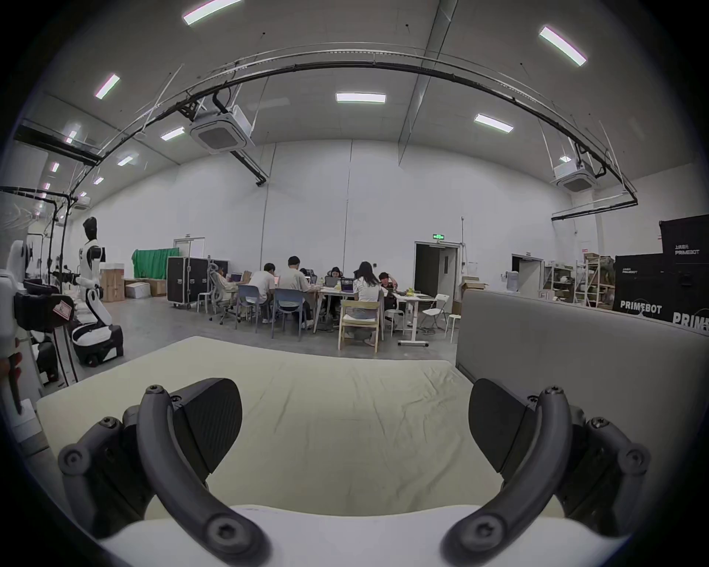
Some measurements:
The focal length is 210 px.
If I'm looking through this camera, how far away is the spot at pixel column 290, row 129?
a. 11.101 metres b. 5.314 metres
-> b
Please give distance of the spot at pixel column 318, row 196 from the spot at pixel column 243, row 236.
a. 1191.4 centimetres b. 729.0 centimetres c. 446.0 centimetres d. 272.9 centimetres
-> d
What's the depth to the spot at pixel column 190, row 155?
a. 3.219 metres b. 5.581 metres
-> b
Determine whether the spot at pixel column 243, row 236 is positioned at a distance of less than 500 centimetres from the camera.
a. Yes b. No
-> b
